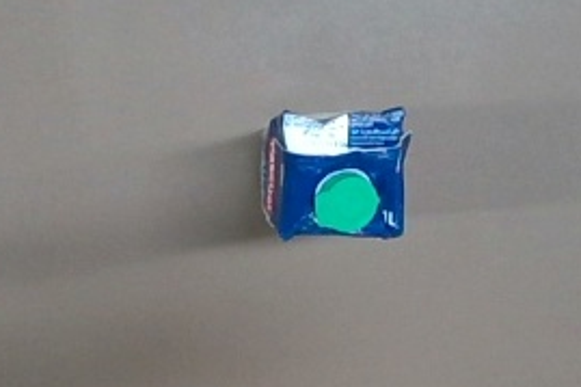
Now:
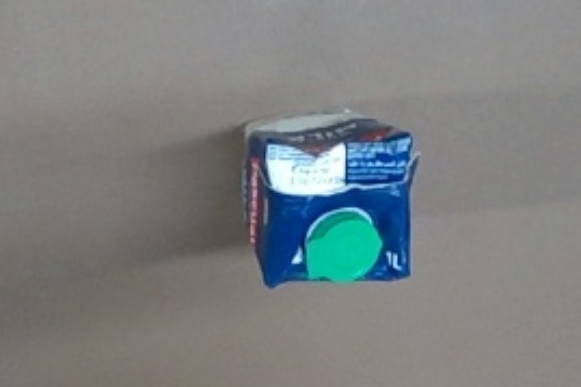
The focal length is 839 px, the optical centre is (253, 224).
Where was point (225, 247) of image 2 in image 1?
[245, 239]
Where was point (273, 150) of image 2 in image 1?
[289, 118]
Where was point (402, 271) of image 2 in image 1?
[397, 228]
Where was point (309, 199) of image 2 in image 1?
[318, 159]
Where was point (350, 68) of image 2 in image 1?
[356, 81]
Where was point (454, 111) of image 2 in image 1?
[447, 121]
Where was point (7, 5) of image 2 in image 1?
[60, 22]
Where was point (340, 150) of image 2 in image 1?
[344, 119]
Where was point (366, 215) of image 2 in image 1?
[365, 175]
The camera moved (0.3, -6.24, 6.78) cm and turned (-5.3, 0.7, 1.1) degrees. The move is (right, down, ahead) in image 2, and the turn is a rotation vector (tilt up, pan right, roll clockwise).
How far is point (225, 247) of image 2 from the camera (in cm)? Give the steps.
In image 1: (245, 239)
Lens distortion: small
Corrected for the turn = (245, 239) rotated by (5.3, -0.7, -1.1) degrees = (234, 162)
Parallax in y = 162 - 247 = -85 px
Pixels from centre = 162 - 224 = -62 px
Depth = (focal length · move down - pixels from centre · move ahead) / parallax = (839 · (-6.24) - (-62) · 6.78) / (-85) = (-5235.36 - (-420.36)) / (-85) = -4815 / (-85) = 56.6 cm
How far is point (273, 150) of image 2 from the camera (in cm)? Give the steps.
In image 1: (289, 118)
Lens distortion: small
Corrected for the turn = (289, 118) rotated by (5.3, -0.7, -1.1) degrees = (276, 37)
Parallax in y = 37 - 150 = -113 px
Pixels from centre = 37 - 224 = -187 px
Depth = (focal length · move down - pixels from centre · move ahead) / parallax = (839 · (-6.24) - (-187) · 6.78) / (-113) = (-5235.36 - (-1267.86)) / (-113) = -3967.5 / (-113) = 35.1 cm
